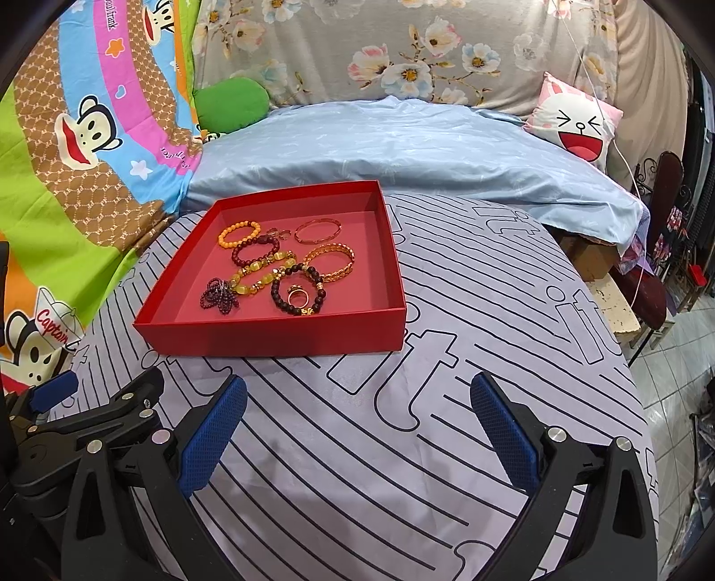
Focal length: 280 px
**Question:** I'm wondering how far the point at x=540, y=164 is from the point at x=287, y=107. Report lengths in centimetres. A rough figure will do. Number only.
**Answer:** 103

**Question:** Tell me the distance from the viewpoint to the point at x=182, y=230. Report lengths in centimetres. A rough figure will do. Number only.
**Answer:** 40

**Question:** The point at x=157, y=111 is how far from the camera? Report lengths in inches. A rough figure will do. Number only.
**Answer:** 19

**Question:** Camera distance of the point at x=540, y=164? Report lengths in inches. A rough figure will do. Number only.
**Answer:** 20

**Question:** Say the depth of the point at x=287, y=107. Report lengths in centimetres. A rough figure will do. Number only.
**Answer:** 98

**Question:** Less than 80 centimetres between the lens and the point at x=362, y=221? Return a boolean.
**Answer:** True

